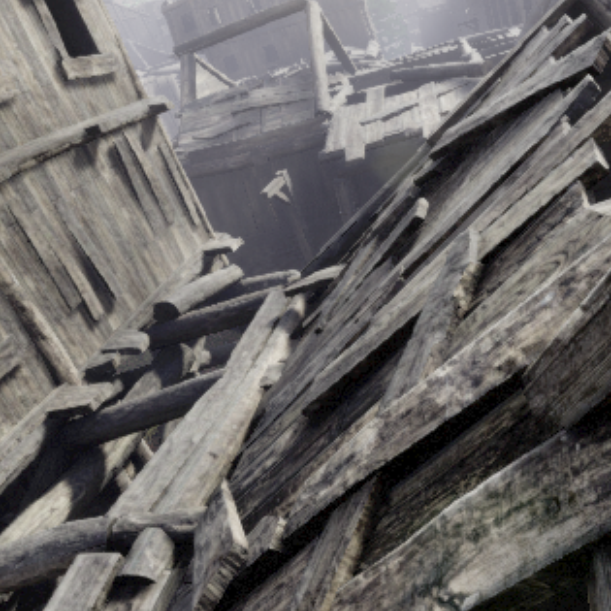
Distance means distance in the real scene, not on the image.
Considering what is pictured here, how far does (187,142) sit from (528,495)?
62.6 ft

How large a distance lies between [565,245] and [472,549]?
132 centimetres

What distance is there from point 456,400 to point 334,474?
0.88m

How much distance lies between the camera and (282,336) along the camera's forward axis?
796 centimetres

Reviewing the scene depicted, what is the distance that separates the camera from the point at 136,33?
266 feet

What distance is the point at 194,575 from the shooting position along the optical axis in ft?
13.3

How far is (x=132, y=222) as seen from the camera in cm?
1060

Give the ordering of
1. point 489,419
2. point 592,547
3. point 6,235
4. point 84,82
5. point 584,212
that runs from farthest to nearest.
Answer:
point 84,82 → point 6,235 → point 584,212 → point 489,419 → point 592,547

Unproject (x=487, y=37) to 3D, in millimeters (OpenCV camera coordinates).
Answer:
(7339, -10790, 23219)

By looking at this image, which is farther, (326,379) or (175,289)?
(175,289)

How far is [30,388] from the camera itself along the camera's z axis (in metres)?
8.40

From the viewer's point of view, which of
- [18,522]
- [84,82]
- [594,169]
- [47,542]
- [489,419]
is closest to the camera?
[489,419]

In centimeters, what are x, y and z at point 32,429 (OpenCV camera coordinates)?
(-307, 140, 818)

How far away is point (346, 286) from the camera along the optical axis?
633 cm

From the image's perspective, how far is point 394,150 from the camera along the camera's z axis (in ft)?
50.9

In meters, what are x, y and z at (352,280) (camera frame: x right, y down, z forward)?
(0.52, -0.27, 6.38)

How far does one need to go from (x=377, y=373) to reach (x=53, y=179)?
6.93 m

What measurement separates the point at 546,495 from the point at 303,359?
179 inches

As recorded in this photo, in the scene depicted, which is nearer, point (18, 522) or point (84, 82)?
point (18, 522)

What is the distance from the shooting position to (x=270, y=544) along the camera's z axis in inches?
126

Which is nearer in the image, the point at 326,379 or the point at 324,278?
the point at 326,379

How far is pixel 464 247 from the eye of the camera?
11.7 feet

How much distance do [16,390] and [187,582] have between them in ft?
15.2
